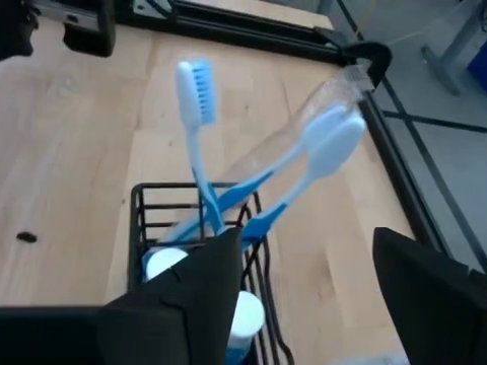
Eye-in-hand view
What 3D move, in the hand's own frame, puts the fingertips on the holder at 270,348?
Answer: left by 1.5 cm, then down by 14.3 cm, then forward by 8.7 cm
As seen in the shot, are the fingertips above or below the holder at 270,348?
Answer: above
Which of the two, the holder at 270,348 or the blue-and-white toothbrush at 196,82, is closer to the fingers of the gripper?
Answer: the blue-and-white toothbrush
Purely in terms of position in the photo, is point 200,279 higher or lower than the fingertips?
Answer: lower
